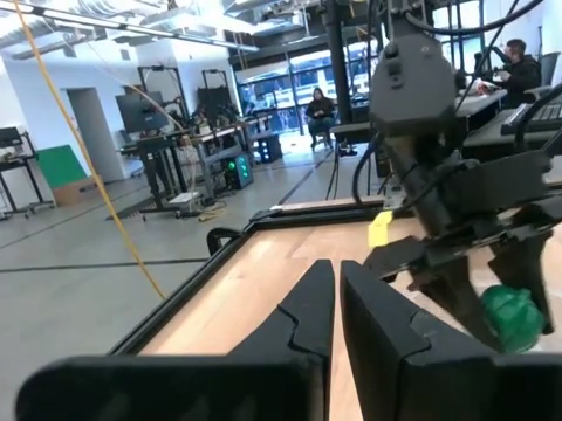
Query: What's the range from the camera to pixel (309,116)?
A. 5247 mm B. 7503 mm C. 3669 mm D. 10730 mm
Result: A. 5247 mm
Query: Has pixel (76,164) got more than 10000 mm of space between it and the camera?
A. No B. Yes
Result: A. No
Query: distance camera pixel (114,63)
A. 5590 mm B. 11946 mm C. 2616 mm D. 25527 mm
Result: A. 5590 mm
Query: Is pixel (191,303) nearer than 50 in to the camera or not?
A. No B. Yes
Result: B. Yes
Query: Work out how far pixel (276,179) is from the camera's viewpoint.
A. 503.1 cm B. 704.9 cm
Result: A. 503.1 cm
